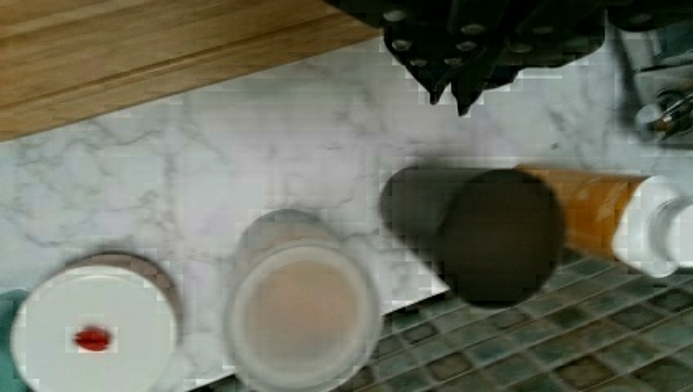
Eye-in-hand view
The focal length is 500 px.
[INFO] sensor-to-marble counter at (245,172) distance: 44.0 centimetres.
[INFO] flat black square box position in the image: Not in view.
